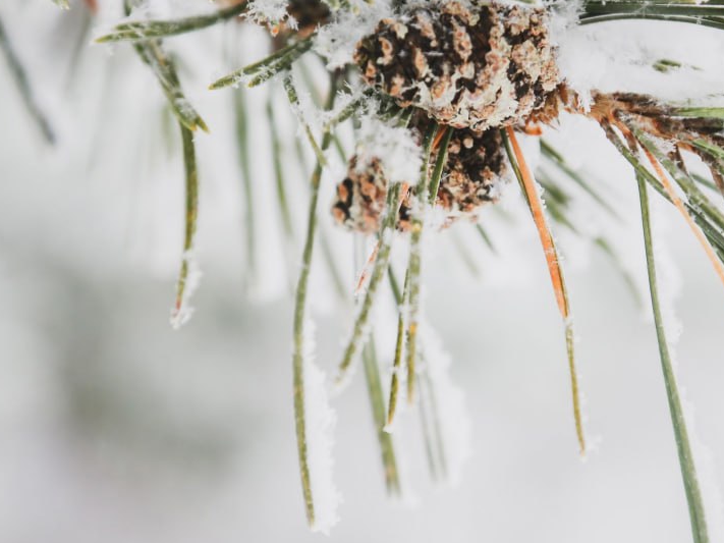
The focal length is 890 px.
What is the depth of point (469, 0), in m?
0.143
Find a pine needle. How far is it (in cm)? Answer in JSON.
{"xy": [552, 270], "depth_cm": 15.3}
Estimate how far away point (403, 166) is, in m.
0.136
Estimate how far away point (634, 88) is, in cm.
14.4
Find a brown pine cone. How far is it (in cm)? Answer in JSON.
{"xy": [464, 62], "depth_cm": 13.5}
